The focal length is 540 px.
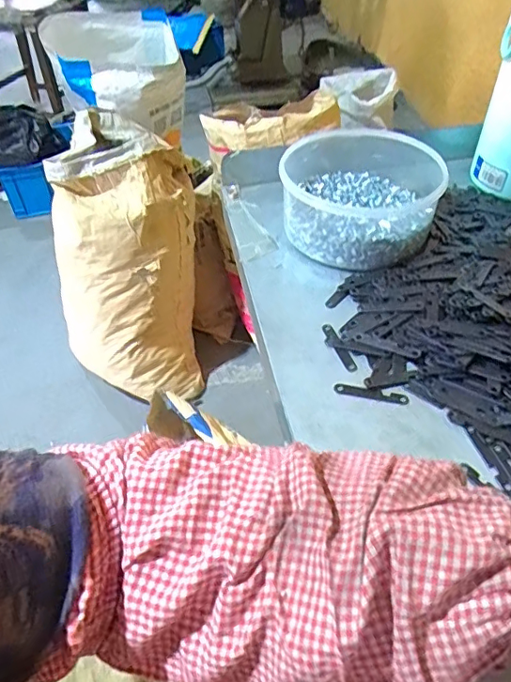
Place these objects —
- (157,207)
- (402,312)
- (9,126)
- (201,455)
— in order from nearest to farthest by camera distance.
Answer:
(201,455) → (402,312) → (157,207) → (9,126)

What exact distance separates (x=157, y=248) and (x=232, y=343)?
41.9 cm

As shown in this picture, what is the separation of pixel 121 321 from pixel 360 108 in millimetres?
1383

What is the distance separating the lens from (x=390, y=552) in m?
0.226

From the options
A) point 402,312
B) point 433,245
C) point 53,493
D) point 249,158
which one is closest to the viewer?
point 53,493

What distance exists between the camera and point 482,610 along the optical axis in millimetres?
221

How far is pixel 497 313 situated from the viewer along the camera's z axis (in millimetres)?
410

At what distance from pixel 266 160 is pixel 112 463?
0.437 metres

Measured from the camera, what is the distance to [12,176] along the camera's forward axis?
203.8 cm

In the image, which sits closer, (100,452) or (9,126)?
(100,452)

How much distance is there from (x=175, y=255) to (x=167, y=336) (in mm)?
201

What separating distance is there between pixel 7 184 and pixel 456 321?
205.8cm

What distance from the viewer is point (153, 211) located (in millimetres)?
1172

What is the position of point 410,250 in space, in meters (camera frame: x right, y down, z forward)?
(0.140, -0.082, 0.488)

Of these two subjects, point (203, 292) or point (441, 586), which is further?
point (203, 292)

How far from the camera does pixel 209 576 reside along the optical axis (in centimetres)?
24.5

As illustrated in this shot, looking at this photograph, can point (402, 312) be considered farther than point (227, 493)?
Yes

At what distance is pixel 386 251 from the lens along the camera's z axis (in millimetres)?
476

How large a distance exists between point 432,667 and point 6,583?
0.179 m

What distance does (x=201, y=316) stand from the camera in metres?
1.630

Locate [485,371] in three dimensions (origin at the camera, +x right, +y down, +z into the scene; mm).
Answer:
(165, 22, 385)

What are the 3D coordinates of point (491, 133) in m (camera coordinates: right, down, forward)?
(0.240, -0.211, 0.546)

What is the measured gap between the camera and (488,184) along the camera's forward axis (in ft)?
1.858
